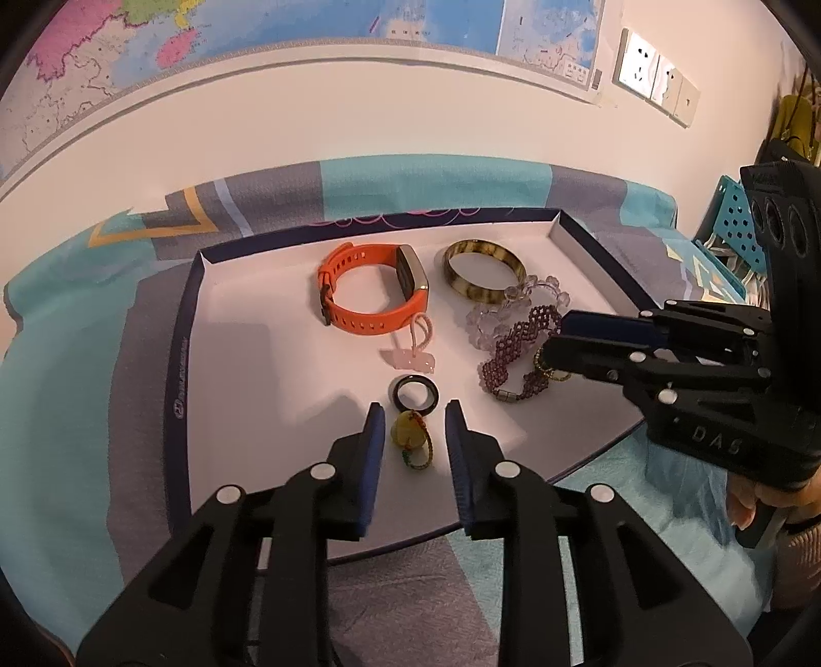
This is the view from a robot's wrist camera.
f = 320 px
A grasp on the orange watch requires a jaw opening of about 6 centimetres.
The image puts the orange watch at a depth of 20 centimetres.
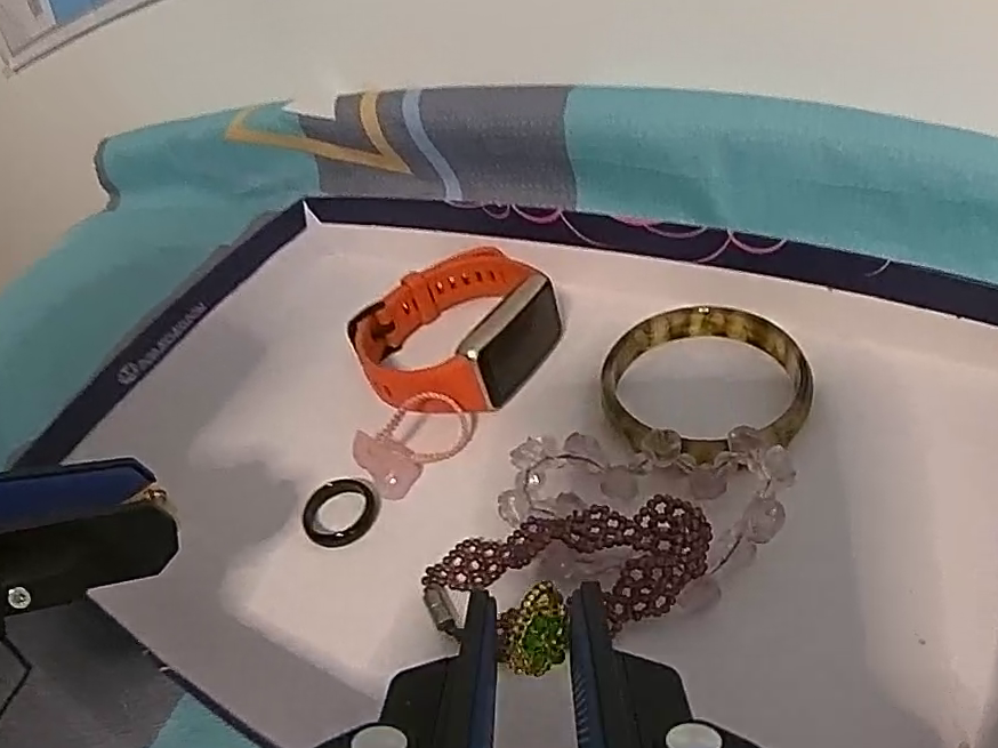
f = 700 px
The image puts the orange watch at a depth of 21 centimetres.
